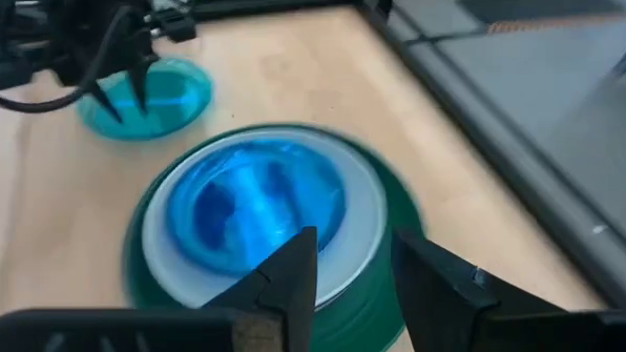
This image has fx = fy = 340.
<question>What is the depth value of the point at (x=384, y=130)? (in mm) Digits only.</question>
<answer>429</answer>
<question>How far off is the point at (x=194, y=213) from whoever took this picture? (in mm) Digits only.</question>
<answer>299</answer>
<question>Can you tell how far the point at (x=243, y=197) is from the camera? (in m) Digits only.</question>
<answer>0.318</answer>
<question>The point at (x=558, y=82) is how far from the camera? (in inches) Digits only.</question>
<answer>82.2</answer>
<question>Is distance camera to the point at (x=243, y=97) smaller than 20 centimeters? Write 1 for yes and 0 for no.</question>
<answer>0</answer>
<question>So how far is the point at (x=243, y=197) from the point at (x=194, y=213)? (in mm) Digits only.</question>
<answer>45</answer>
